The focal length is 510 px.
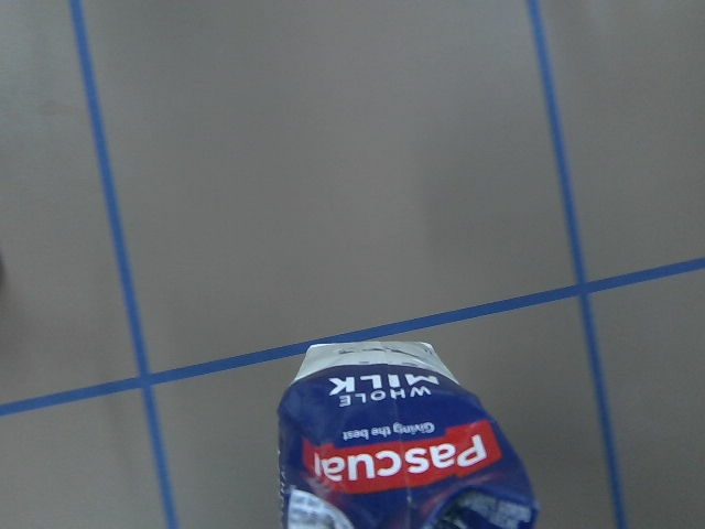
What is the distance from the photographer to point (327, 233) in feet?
1.491

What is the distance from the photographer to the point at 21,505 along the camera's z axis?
44.6 cm

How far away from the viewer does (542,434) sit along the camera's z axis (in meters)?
0.464

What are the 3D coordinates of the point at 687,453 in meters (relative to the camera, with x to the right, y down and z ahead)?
(0.309, 0.172, 0.470)

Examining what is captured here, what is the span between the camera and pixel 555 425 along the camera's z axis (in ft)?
1.524

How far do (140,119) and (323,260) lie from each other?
20.1cm

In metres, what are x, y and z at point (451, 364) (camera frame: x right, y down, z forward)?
(0.088, 0.087, 0.460)

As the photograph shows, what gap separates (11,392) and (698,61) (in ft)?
2.237

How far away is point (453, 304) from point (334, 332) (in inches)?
4.30

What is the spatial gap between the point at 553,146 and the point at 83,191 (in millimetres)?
417

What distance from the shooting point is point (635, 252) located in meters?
0.465

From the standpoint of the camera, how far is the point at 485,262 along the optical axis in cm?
46.0

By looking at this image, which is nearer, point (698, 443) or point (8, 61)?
point (8, 61)

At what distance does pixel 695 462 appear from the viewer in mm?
470

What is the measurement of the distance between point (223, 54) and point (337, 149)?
5.10 inches

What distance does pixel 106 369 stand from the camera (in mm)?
448

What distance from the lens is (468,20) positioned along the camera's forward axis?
17.95 inches

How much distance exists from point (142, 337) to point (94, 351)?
0.043 m

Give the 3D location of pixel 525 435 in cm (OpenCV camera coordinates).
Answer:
(15.6, 15.2, 46.4)
